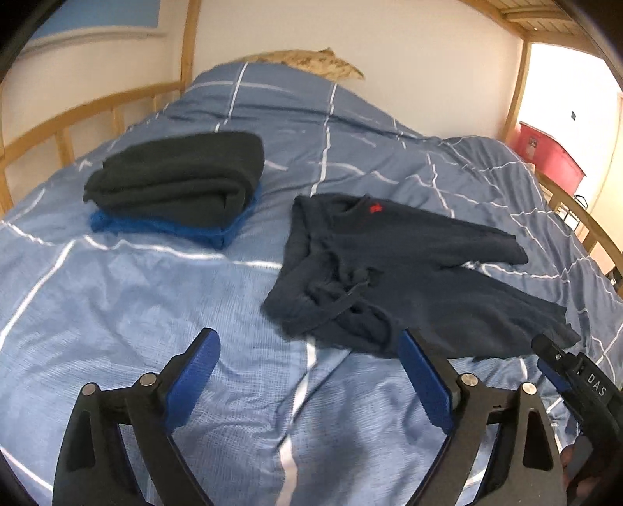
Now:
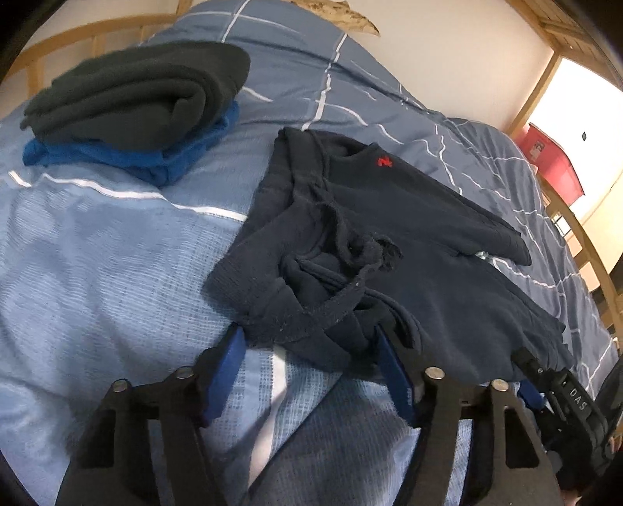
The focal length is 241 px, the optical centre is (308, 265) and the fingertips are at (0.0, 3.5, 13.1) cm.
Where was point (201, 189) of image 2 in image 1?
[248, 249]
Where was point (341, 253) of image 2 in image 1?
[342, 279]
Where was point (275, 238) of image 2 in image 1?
[301, 275]
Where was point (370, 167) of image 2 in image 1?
[364, 215]
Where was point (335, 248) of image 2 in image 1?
[338, 276]
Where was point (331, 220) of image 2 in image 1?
[336, 260]
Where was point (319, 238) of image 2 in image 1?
[329, 271]
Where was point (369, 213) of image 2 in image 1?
[364, 250]
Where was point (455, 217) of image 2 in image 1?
[443, 238]
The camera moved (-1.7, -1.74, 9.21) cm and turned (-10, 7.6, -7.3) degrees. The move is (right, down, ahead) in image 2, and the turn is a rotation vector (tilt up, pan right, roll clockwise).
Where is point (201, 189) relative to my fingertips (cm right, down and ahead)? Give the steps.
In image 1: (248, 249)
Lens distortion: too large to triangulate
Estimated depth ≈ 17.6 cm
Right of the camera ≈ -8.8 cm
Down from the camera ≈ -6.2 cm
From the fingertips = (right, down, depth) - fingertips = (-8.8, -6.2, 17.6) - (0.0, 3.5, 13.1) = (-8.8, -9.7, 4.5) cm
Would the fingertips close on that exact spot? no
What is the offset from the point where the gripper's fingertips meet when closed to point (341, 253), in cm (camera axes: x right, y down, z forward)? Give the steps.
In image 1: (342, 279)
Lens distortion: small
Without the rotation = (342, 279) rotated by (10, -7.6, 7.3) degrees = (311, 239)
Parallax in x = 311 - 341 = -30 px
Pixels from centre = 311 - 308 = 3 px
Depth = (focal length * move right - pixels from centre * move ahead) / parallax = (241 * (-1.7) - 3 * 9.21) / (-30) = (-409.7 - 27.63) / (-30) = -437.33 / (-30) = 14.6 cm
Right of the camera = (x - centre x) * depth / focal length = (341 - 308) * 14.6 / 241 = 2.0 cm
Down from the camera = (y - centre y) * depth / focal length = (253 - 265) * 14.6 / 241 = -0.7 cm
From the fingertips = (right, down, depth) - fingertips = (2.0, -0.7, 14.6) - (0.0, 3.5, 13.1) = (2.0, -4.2, 1.5) cm
Would the fingertips close on that exact spot? no
